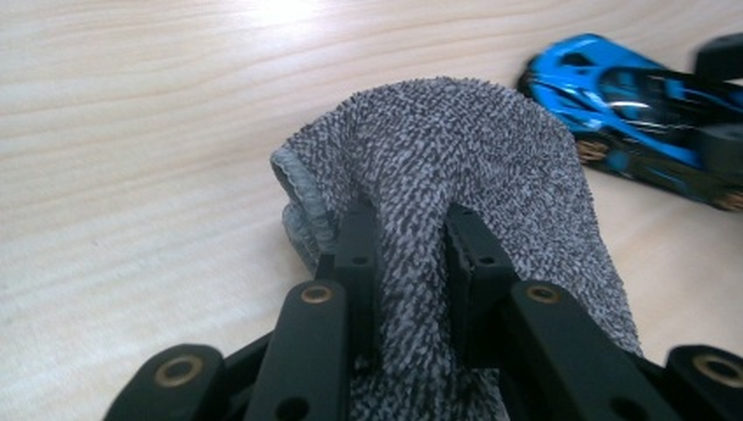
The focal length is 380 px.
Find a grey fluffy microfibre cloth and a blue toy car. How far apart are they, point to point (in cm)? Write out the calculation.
Grey fluffy microfibre cloth: pixel (431, 144), depth ≈ 8.6 cm
Blue toy car: pixel (651, 118), depth ≈ 17.6 cm
Offset in the image plane ≈ 12.0 cm
Depth offset = 17.6 − 8.6 = 9.0 cm
Distance = √(offset in the image plane² + depth offset²) = √(12.0² + 9.0²) = 15.0 cm
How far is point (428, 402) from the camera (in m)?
0.07
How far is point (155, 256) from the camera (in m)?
0.13
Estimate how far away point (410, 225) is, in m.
0.08
